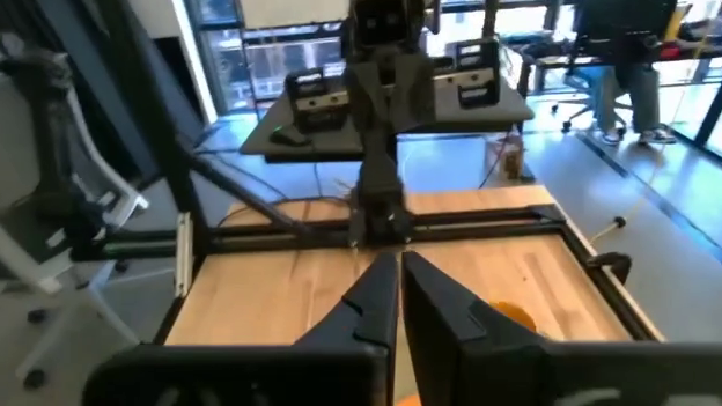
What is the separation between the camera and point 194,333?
2.025ft

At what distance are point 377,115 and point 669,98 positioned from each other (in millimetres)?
3778

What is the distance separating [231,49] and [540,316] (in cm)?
359.7

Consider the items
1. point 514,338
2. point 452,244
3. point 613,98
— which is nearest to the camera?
point 514,338

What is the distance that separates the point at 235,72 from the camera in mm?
3583

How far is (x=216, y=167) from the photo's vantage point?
684 mm

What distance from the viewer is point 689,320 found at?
5.339ft

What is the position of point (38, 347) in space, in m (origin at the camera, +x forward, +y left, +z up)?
(1.586, 1.362, -0.611)

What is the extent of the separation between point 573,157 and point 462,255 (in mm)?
2716

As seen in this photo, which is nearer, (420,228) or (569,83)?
(420,228)

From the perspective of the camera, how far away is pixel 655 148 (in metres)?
2.990

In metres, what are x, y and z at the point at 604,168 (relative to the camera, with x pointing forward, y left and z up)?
(2.791, -1.840, 0.262)

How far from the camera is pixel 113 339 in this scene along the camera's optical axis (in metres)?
1.625

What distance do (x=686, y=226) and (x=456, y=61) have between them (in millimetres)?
2617

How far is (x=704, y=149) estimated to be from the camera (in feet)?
9.560

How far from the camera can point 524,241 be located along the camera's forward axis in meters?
0.758

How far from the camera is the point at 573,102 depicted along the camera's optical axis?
3393 mm

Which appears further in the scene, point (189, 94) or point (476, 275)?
point (189, 94)

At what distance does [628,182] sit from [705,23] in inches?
42.53

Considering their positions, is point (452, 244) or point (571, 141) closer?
point (452, 244)

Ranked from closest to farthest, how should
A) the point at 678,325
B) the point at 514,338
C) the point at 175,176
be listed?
the point at 514,338, the point at 175,176, the point at 678,325

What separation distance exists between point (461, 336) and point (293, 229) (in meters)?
0.715

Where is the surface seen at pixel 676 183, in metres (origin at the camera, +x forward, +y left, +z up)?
(2.553, -2.191, 0.137)
